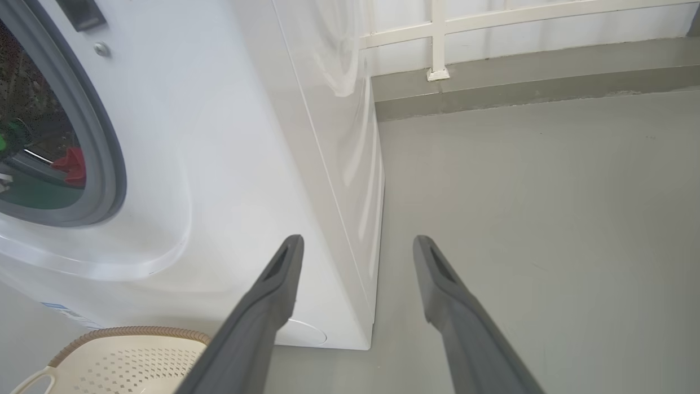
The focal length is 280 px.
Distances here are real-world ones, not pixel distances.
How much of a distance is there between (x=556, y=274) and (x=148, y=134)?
1.764ft

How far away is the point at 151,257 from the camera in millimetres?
295

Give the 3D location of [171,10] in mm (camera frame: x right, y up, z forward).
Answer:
(-76, 80, 113)

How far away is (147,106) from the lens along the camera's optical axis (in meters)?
0.17

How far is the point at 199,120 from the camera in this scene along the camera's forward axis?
15.0 centimetres

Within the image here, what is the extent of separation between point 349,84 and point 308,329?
0.998 feet

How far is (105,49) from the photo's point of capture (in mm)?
146

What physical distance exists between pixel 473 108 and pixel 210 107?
0.82m

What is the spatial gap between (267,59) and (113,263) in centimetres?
33.4

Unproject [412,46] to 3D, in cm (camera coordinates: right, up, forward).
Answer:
(18.7, 45.6, 82.8)

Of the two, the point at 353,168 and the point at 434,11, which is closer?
the point at 353,168

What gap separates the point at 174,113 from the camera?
15.0 cm

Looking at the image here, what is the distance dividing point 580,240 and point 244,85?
552 mm

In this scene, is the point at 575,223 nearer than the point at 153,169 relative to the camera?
No

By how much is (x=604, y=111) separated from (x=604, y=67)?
0.464 feet

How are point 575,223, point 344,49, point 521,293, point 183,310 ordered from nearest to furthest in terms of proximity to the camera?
point 344,49 < point 183,310 < point 521,293 < point 575,223

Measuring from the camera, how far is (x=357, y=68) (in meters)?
0.38

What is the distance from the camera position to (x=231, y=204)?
0.20 m

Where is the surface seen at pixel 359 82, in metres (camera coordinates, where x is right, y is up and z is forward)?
(0.012, 0.160, 0.385)

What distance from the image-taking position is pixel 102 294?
35.9 cm

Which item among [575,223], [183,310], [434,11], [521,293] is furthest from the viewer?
[434,11]

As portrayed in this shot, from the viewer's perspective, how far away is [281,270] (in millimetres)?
80

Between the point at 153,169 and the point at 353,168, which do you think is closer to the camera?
the point at 153,169
